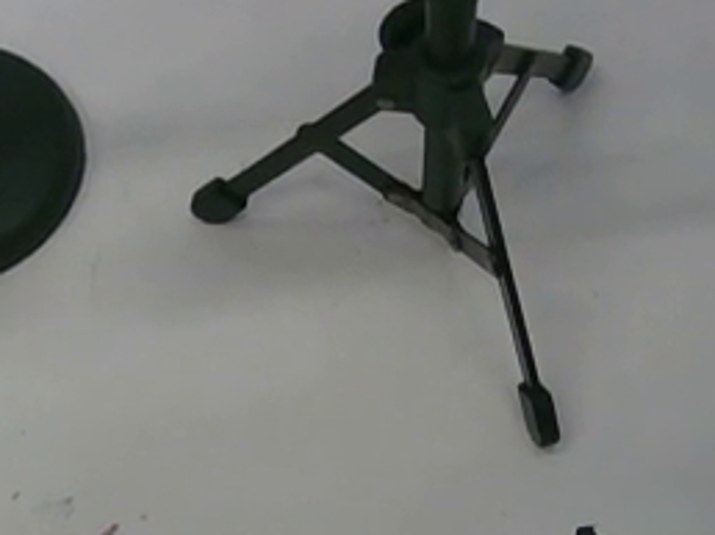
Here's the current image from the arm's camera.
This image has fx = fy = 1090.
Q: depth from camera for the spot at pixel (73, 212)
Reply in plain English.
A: Along the camera's viewing axis, the spot at pixel (73, 212) is 430 mm out.
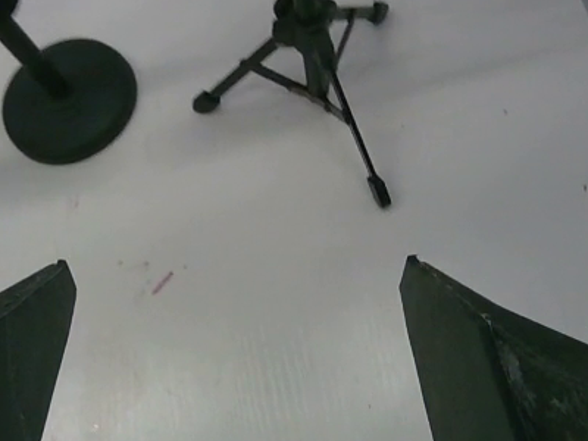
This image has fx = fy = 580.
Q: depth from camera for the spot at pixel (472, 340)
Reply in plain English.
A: Along the camera's viewing axis, the spot at pixel (472, 340) is 104 mm out.
